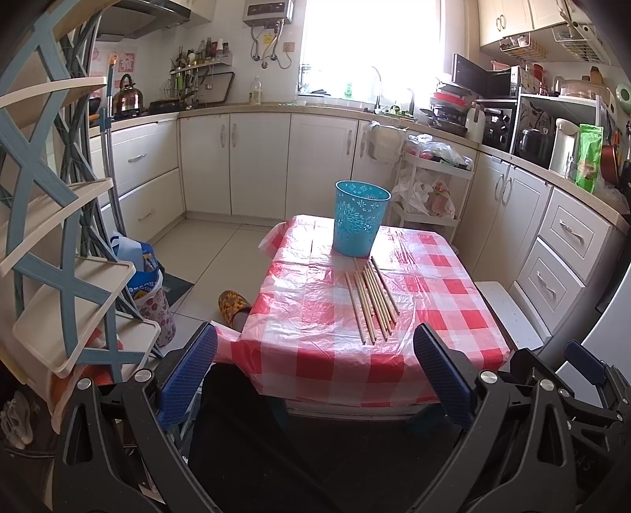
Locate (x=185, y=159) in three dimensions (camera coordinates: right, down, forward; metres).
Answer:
(-0.830, -0.630, 1.329)

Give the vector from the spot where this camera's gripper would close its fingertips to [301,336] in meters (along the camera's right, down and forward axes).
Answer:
(-0.020, 0.090, 0.234)

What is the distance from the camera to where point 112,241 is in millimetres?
590

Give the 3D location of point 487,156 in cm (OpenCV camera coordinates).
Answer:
(95.7, -55.4, 100.6)

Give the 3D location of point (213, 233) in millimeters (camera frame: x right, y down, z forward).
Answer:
(-642, -151, 1451)

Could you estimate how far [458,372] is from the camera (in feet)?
0.229

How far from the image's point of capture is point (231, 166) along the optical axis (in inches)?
52.95

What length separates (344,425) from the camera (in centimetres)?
59.0

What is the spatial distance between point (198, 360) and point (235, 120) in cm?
143.0

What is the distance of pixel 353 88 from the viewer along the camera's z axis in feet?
4.912

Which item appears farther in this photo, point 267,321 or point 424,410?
point 424,410

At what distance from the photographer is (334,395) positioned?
35.8 centimetres

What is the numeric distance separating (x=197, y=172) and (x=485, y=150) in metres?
1.754

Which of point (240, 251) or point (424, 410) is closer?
point (424, 410)

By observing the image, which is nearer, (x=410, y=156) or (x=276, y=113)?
(x=410, y=156)

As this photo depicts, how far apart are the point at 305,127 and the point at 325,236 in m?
0.844

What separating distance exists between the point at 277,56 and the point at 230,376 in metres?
1.957

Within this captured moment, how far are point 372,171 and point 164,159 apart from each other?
1.232m

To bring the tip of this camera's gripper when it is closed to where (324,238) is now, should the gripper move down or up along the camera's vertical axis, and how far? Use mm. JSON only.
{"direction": "up", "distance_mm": 83}

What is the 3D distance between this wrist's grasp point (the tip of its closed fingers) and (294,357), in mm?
241

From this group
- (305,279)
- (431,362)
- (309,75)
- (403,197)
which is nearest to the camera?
(431,362)

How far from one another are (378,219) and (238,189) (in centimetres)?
113.4

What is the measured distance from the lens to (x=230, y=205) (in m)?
1.492

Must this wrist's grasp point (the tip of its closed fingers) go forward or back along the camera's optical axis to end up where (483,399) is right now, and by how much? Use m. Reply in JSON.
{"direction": "back", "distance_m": 0.077}

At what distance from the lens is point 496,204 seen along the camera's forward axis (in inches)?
37.23

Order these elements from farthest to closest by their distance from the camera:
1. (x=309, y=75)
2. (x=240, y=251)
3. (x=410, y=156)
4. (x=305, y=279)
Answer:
(x=309, y=75)
(x=240, y=251)
(x=410, y=156)
(x=305, y=279)

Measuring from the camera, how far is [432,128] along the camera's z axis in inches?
42.46
